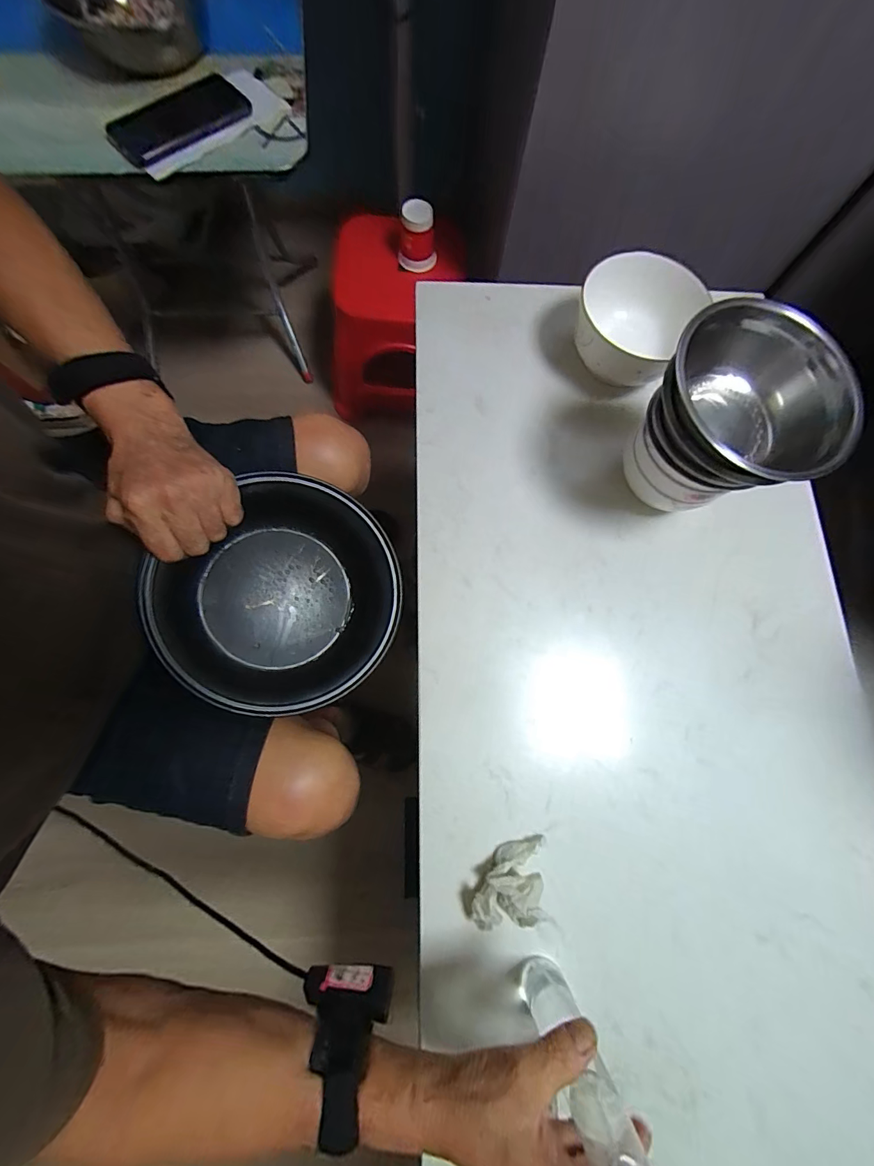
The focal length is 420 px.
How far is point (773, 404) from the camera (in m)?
0.339
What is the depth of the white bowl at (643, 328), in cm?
51.3
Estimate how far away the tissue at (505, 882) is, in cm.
39.1
